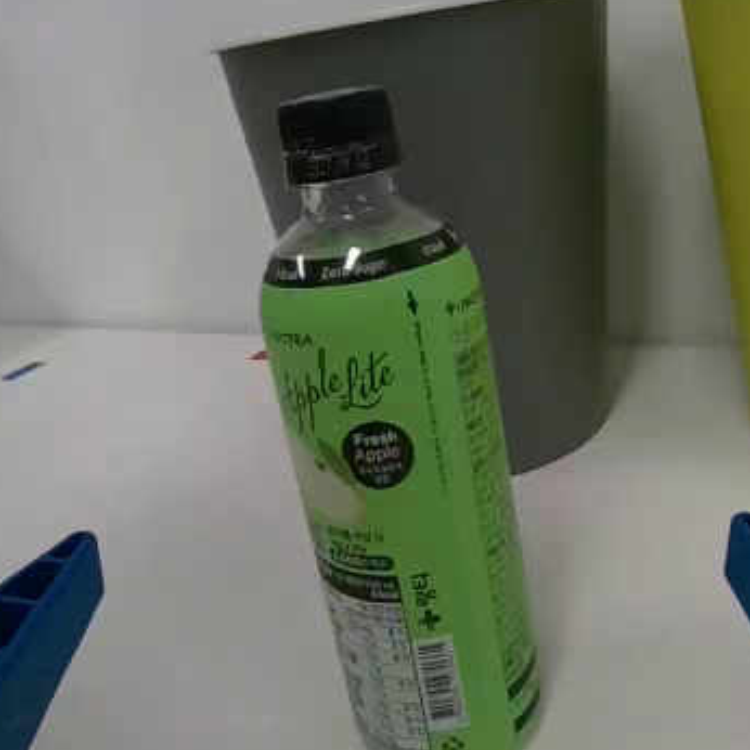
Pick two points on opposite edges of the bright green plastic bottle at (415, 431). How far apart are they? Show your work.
True size ≈ 6.0 cm
Edges: (290, 454), (499, 417)
Size in the image = √((499 − 290)² + (454 − 417)²) = 212 px
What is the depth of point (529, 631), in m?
0.27
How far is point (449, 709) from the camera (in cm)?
24.9
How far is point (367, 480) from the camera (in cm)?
22.5
